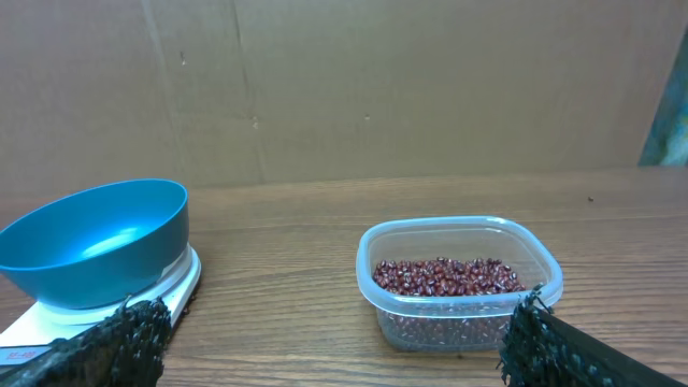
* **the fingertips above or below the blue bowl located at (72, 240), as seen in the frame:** below
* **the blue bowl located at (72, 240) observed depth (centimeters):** 38
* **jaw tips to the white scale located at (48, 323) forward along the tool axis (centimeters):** 17
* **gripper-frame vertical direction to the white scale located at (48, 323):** down
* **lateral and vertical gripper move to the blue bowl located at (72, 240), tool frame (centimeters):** 30 to the left, 14 down
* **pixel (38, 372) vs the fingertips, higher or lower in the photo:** lower
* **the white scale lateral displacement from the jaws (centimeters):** 27 to the left
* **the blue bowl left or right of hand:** left
